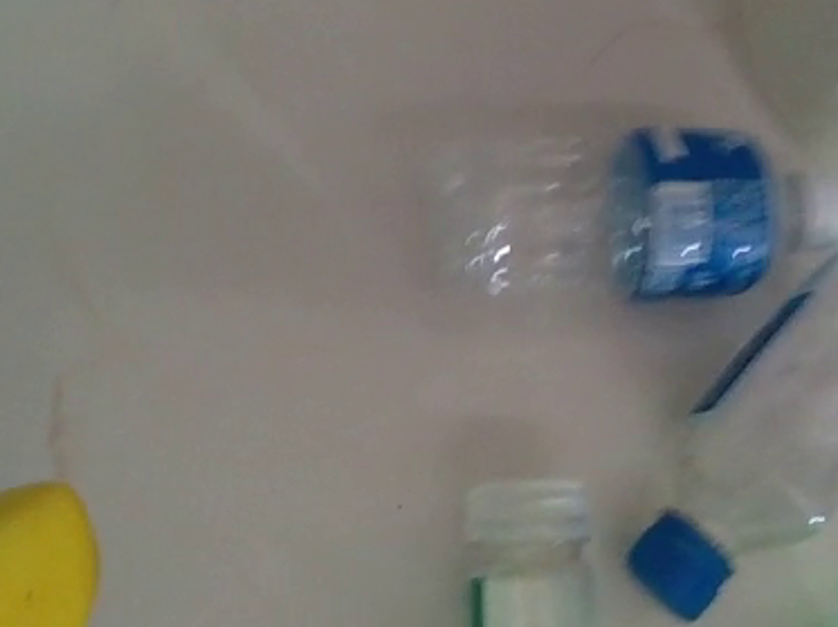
How wide is the blue cap where the fingers would close on it?
=> 0.029 meters.
